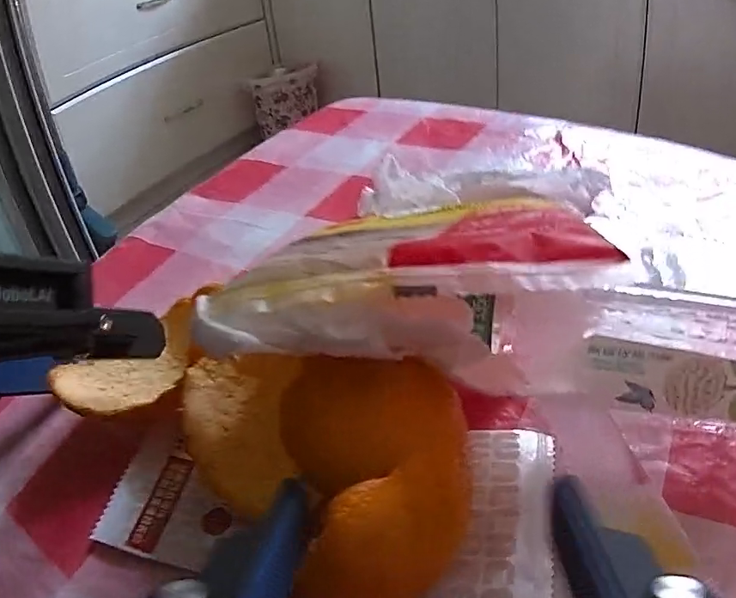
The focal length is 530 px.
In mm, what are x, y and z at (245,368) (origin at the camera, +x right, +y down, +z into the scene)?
(-40, 21, 166)

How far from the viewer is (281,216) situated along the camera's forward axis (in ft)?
1.056

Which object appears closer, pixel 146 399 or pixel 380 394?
pixel 380 394

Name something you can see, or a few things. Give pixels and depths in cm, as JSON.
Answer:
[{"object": "flat printed sachet", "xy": [500, 524], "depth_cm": 14.7}, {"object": "printed box", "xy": [689, 369], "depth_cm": 13.9}]

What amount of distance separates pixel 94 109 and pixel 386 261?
1.328 metres

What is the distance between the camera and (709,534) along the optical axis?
0.419 ft

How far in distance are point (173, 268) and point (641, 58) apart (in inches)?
46.29

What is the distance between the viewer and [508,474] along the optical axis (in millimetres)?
161

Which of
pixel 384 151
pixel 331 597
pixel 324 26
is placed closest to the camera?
pixel 331 597

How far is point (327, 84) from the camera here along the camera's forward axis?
1.567m

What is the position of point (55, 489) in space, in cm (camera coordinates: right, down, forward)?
(-12.9, 7.1, 17.7)

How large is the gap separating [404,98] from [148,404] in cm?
144.5

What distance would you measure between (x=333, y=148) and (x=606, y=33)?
3.296 ft

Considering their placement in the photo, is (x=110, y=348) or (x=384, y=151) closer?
(x=110, y=348)

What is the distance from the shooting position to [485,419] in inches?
7.13

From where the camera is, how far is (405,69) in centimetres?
140.7

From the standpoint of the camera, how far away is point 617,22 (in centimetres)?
101.0

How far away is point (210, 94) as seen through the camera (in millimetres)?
1443
